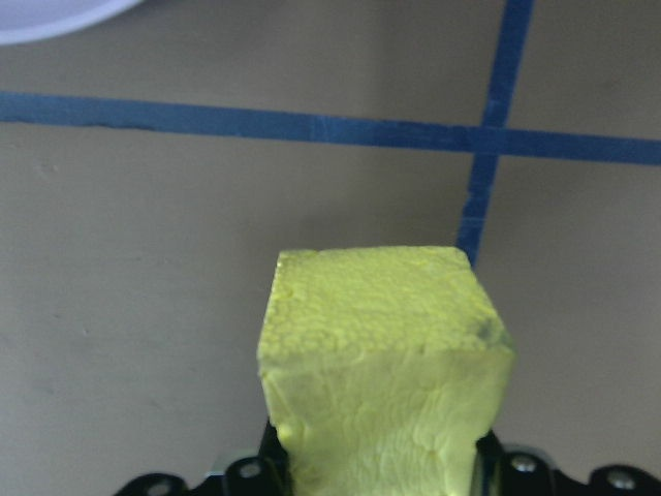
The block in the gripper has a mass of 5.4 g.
### So how far away from us is the surface at (63, 324) in this picture, in cm? Leave out the unit.
19.1

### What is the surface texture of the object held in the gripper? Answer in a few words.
Bumpy and wrinkled

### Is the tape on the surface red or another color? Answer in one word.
Blue

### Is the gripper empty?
No, it is holding a block.

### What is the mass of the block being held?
The block has a mass of 5.4 g.

